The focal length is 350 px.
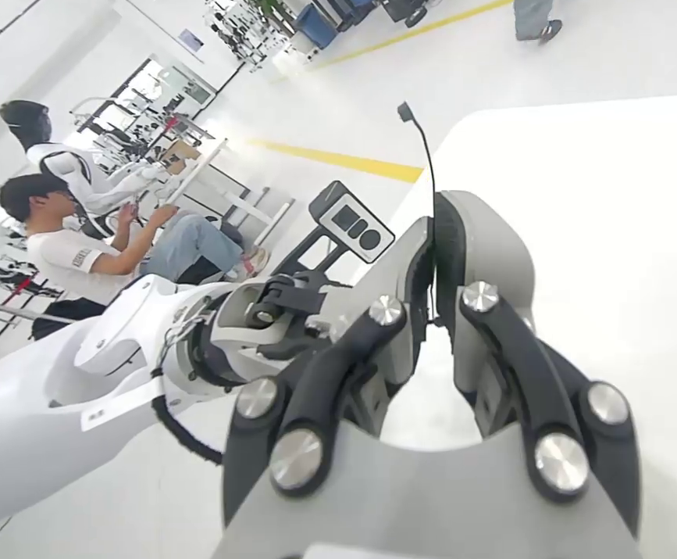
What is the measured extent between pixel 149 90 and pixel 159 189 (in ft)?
12.970

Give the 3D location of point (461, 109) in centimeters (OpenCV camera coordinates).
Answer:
(68.9, -96.9, 175.0)

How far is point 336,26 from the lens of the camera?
4648 millimetres

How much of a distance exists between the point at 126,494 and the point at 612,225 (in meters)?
2.747

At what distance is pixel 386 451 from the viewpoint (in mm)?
69

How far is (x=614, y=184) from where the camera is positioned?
0.279 meters

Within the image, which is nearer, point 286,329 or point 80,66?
point 286,329

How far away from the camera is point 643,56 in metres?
0.967

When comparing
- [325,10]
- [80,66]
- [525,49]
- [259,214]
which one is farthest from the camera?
[80,66]

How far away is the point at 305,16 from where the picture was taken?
15.089 ft

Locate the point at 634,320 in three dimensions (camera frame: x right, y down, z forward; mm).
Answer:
(228, 35, 231)

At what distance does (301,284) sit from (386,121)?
247.8cm

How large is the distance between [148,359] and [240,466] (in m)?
0.226

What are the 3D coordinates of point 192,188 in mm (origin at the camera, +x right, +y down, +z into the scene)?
(-1180, -814, 3276)

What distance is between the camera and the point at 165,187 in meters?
2.703

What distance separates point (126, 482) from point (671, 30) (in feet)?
11.290

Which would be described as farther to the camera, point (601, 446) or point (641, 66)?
point (641, 66)

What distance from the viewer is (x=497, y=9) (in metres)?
1.923

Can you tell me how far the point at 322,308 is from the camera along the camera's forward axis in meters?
0.185

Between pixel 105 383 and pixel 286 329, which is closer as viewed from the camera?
pixel 286 329

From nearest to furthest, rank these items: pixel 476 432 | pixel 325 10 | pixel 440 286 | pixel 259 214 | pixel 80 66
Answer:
1. pixel 440 286
2. pixel 476 432
3. pixel 259 214
4. pixel 325 10
5. pixel 80 66

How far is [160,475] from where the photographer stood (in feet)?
7.467

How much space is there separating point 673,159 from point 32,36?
24.009 feet
